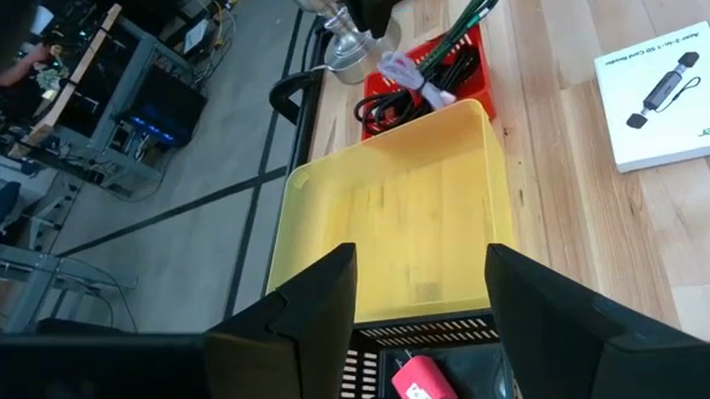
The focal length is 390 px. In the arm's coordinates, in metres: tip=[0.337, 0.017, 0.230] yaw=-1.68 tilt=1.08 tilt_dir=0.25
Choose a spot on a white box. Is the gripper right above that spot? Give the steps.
White box: at (697, 128)
Where the gripper would land: (592, 387)
Offset right in the picture ≈ 0.124 m
Offset up in the picture ≈ 0.156 m
Picture right, in the arm's axes = (cos(yaw), sin(yaw)) = (cos(-1.68), sin(-1.68)) = (-0.109, -0.994)
Picture up, in the arm's axes = (-sin(yaw), cos(yaw)) = (0.994, -0.109)
Move = offset right × picture right + offset up × picture up = 0.124 × (-0.109, -0.994) + 0.156 × (0.994, -0.109) = (0.142, -0.140) m
New position = tip + move = (0.337, 0.017) + (0.142, -0.140) = (0.479, -0.123) m
Distance to move = √(0.142² + (-0.140)²) = 0.199 m
Lined up (within 0.02 m)? 0.199 ≥ 0.02, so no
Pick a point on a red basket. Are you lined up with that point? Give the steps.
Red basket: at (376, 88)
Where the gripper would land: (592, 387)
Offset right in the picture ≈ -0.144 m
Offset up in the picture ≈ 0.349 m
Picture right, in the arm's axes = (cos(yaw), sin(yaw)) = (cos(-1.68), sin(-1.68)) = (-0.109, -0.994)
Picture up, in the arm's axes = (-sin(yaw), cos(yaw)) = (0.994, -0.109)
Move = offset right × picture right + offset up × picture up = -0.144 × (-0.109, -0.994) + 0.349 × (0.994, -0.109) = (0.363, 0.105) m
New position = tip + move = (0.337, 0.017) + (0.363, 0.105) = (0.700, 0.122) m
Distance to move = √(0.363² + 0.105²) = 0.378 m
Lined up (within 0.02 m)? 0.378 ≥ 0.02, so no
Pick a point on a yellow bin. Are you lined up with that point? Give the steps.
Yellow bin: at (403, 195)
Where the gripper would land: (592, 387)
Offset right in the picture ≈ -0.141 m
Offset up in the picture ≈ 0.213 m
Picture right, in the arm's axes = (cos(yaw), sin(yaw)) = (cos(-1.68), sin(-1.68)) = (-0.109, -0.994)
Picture up, in the arm's axes = (-sin(yaw), cos(yaw)) = (0.994, -0.109)
Move = offset right × picture right + offset up × picture up = -0.141 × (-0.109, -0.994) + 0.213 × (0.994, -0.109) = (0.227, 0.117) m
New position = tip + move = (0.337, 0.017) + (0.227, 0.117) = (0.564, 0.134) m
Distance to move = √(0.227² + 0.117²) = 0.255 m
Lined up (within 0.02 m)? 0.255 ≥ 0.02, so no
